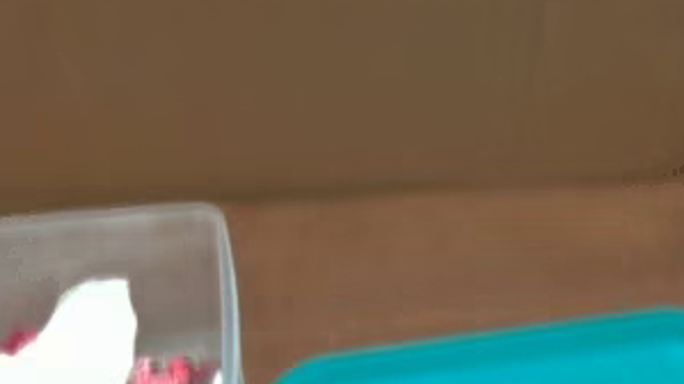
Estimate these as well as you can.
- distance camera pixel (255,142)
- Depth: 585 mm.
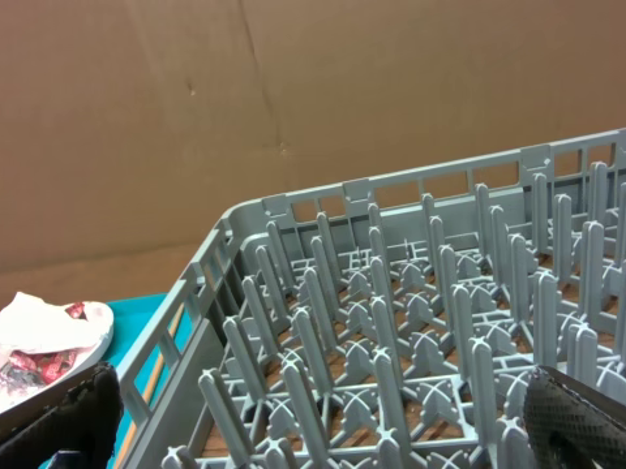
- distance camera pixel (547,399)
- Depth: 85 mm.
